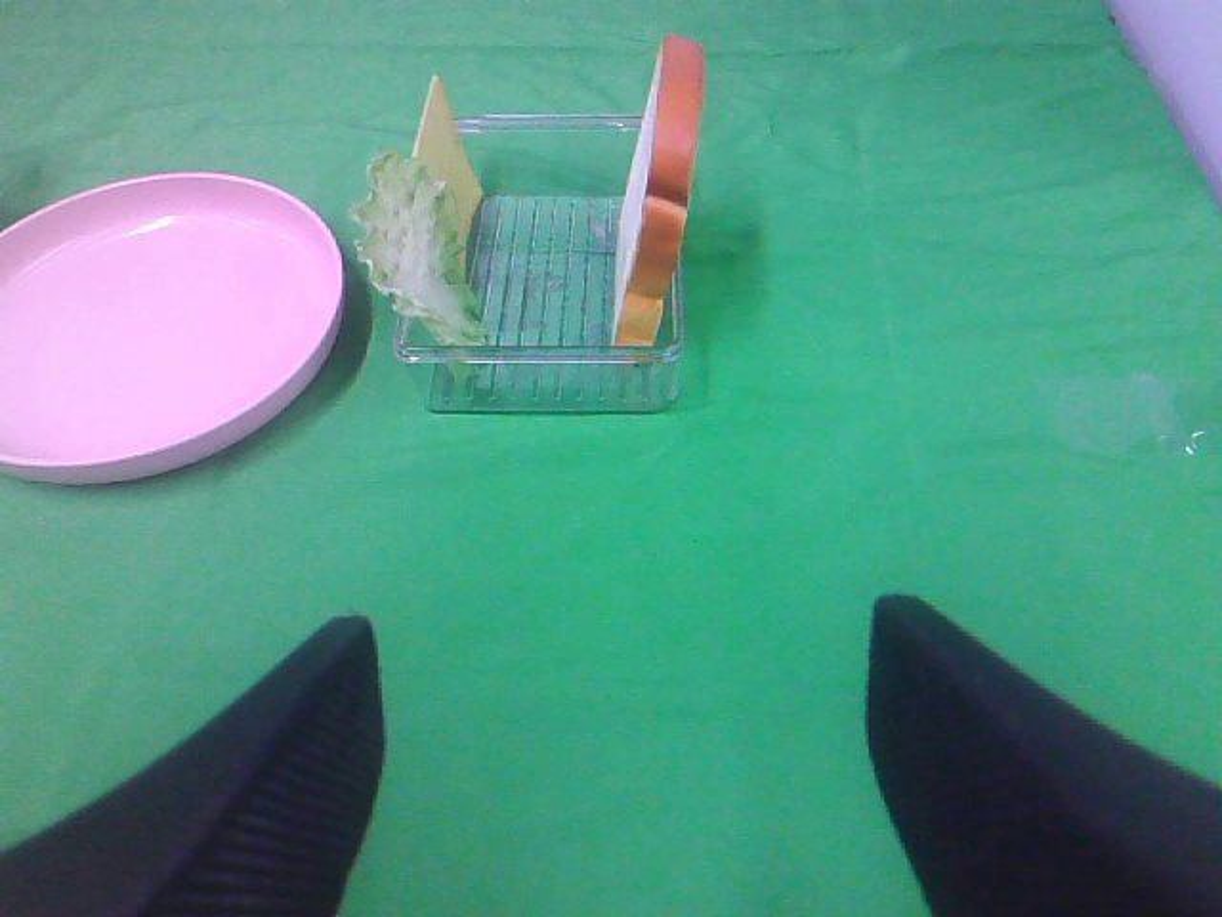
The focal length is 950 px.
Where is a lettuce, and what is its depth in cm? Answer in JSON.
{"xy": [409, 249], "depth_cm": 44.0}
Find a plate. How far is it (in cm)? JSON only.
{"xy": [172, 300], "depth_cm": 51.2}
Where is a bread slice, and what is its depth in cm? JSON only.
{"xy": [652, 218], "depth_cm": 41.5}
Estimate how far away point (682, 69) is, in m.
0.42
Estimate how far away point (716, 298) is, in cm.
51.4
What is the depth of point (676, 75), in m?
0.41
